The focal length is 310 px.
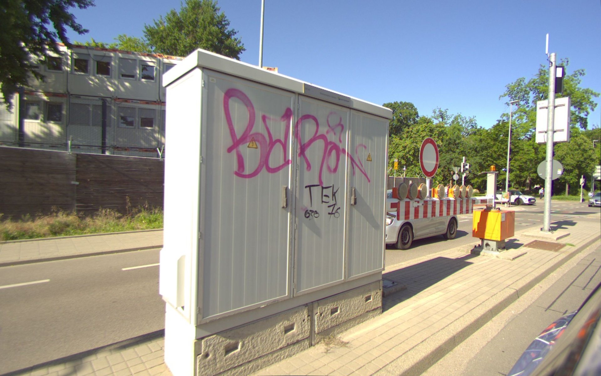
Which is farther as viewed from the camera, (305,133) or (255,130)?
(305,133)

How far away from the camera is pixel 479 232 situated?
6.42m

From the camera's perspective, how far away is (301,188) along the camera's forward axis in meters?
2.55

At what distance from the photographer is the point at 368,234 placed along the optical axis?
7.68m

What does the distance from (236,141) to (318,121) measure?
83 centimetres

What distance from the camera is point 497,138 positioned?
48.4 metres

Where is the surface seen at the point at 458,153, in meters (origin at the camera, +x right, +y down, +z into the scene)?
(24.17, -4.45, 46.49)

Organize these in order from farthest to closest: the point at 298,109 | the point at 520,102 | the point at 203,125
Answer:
the point at 520,102
the point at 298,109
the point at 203,125

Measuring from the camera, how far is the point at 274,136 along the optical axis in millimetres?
2357

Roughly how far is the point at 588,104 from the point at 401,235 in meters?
61.5

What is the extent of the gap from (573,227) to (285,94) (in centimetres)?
1293

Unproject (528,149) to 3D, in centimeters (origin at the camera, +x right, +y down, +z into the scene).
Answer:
(3479, -507, 4662)

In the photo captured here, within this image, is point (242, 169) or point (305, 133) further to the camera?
point (305, 133)

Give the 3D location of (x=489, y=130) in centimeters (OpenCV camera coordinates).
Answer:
(3061, -823, 4920)

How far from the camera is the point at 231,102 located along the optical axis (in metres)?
2.09

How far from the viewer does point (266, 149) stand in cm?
231

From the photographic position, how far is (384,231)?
7.36m

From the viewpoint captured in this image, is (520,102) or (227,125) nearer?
(227,125)

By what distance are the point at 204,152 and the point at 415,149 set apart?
113 feet

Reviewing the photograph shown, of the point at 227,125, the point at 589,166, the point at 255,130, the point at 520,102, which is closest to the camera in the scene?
the point at 227,125

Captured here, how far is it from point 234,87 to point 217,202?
759mm

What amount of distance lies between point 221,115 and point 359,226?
630 cm

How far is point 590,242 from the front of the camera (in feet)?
26.1
